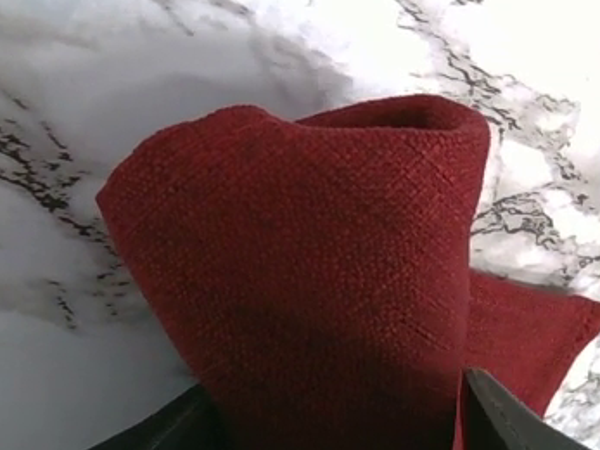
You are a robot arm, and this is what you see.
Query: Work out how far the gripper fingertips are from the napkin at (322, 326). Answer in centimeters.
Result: About 4.1 centimeters.
